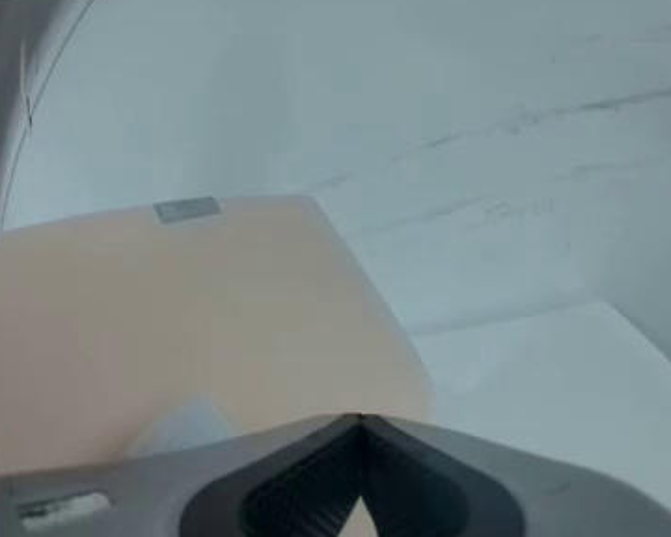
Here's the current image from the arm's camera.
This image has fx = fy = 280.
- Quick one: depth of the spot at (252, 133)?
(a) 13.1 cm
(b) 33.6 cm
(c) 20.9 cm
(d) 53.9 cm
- (d) 53.9 cm
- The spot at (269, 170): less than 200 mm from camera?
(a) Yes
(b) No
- (b) No
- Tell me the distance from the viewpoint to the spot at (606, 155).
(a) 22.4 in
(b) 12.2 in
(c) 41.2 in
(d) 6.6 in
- (b) 12.2 in
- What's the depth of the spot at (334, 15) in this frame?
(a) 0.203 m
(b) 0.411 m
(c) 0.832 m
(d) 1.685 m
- (b) 0.411 m
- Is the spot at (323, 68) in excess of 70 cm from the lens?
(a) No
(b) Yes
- (a) No
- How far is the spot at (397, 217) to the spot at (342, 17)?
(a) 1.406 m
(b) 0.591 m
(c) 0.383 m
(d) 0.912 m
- (c) 0.383 m
